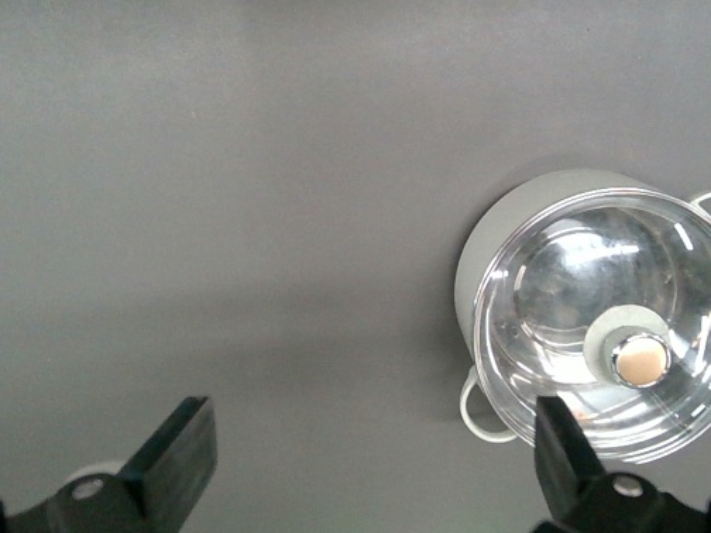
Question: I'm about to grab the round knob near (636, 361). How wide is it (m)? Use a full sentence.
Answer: The estimated width of the round knob near (636, 361) is 0.040 m.

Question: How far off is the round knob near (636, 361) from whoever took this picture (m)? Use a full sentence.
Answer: The round knob near (636, 361) sits 0.402 m from the camera.

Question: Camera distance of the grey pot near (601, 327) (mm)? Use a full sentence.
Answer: The grey pot near (601, 327) sits 426 mm from the camera.

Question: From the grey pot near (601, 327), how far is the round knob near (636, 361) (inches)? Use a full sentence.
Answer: The grey pot near (601, 327) and the round knob near (636, 361) are 1.4 in apart.

